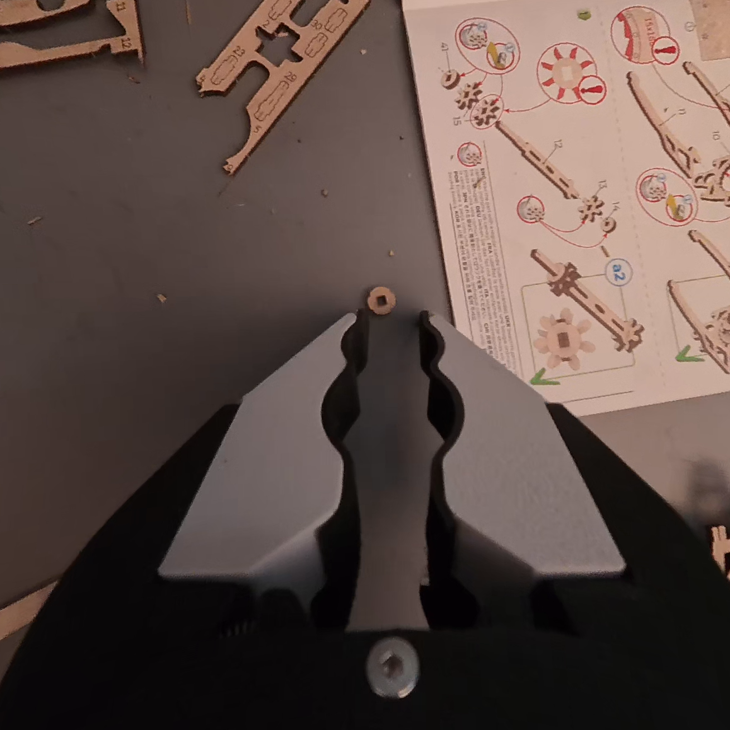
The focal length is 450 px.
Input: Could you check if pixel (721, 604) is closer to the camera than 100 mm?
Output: Yes.
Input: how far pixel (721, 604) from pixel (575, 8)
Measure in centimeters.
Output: 19.4 cm.
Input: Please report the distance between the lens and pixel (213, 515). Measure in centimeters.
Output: 7.5 cm.
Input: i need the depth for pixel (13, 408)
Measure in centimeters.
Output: 15.9 cm.
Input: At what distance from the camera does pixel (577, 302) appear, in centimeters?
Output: 15.4 cm.
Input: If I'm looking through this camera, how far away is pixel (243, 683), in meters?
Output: 0.051 m.
